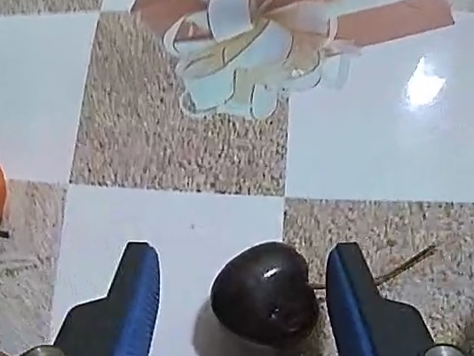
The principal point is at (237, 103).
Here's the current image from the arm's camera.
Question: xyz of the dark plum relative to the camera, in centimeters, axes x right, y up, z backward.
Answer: 0.7, -4.3, -12.7

